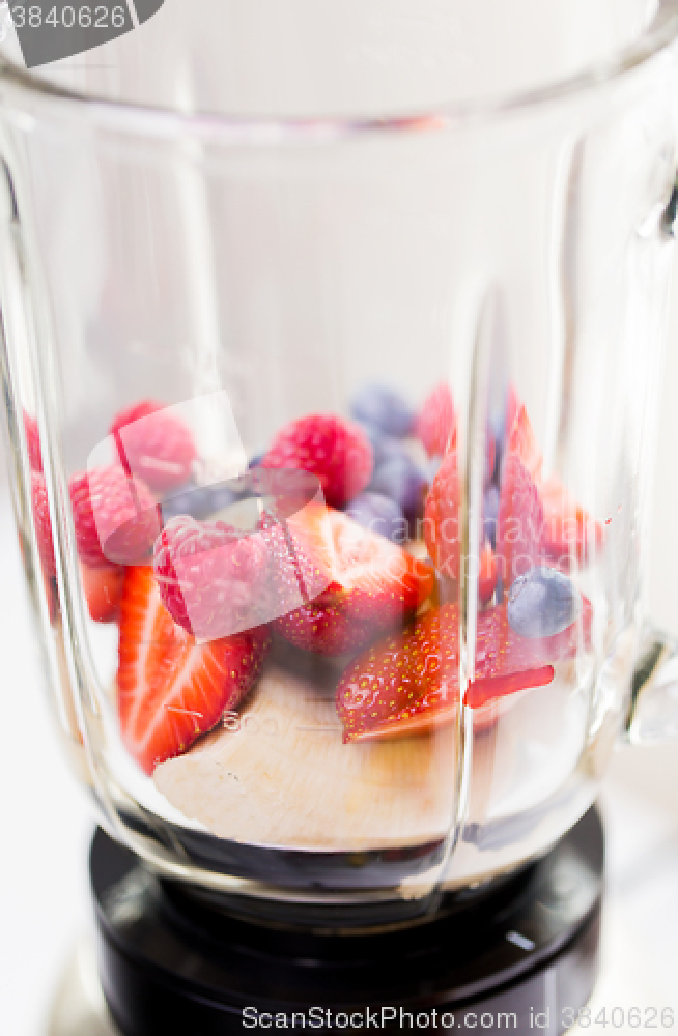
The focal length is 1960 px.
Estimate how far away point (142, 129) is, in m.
0.284
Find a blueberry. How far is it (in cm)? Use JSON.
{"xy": [200, 502], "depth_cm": 32.9}
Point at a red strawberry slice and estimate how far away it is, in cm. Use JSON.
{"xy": [432, 672], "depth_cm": 31.5}
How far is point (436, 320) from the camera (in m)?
0.298
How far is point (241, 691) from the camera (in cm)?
32.1
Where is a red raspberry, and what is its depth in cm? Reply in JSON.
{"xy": [210, 577], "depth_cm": 31.3}
